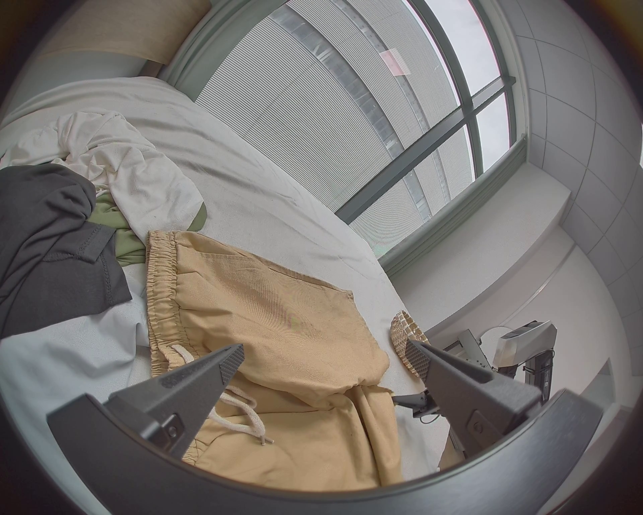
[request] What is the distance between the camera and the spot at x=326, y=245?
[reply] Approximately 0.64 meters
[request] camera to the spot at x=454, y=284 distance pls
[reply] Approximately 1.60 meters
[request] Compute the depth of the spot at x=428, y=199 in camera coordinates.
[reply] Approximately 1.51 meters
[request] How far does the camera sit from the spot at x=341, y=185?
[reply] Approximately 1.32 meters
